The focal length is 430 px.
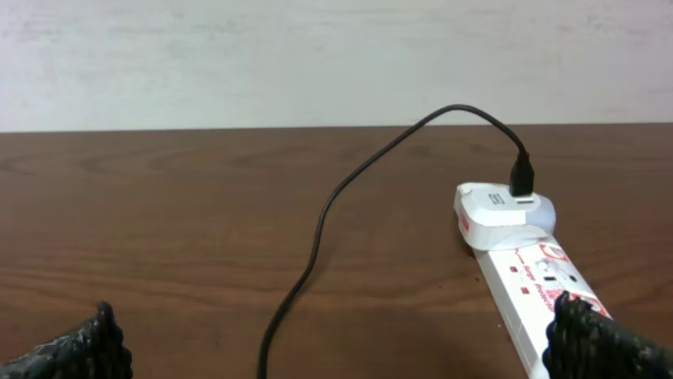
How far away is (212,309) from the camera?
31.7cm

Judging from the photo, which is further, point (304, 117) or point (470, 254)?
point (304, 117)

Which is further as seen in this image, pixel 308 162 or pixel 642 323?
pixel 308 162

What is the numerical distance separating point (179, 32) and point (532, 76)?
1.546 feet

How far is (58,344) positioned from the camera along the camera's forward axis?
7.8 centimetres

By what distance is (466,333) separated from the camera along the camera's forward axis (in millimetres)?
294

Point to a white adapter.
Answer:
(505, 208)

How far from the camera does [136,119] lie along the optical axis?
24.01 inches

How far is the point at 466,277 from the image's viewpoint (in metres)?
0.341

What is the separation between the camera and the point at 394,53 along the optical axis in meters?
0.565

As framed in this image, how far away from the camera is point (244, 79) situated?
1.914ft

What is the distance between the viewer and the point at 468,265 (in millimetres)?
354

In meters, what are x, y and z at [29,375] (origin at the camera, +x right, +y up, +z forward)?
(-0.051, -0.031, 0.069)

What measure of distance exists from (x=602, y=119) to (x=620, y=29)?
122 mm

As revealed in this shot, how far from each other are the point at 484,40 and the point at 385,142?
0.600ft

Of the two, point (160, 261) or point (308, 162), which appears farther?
point (308, 162)

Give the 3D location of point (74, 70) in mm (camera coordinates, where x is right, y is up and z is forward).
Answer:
(-358, 163, 574)

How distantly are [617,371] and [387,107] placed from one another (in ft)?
1.818
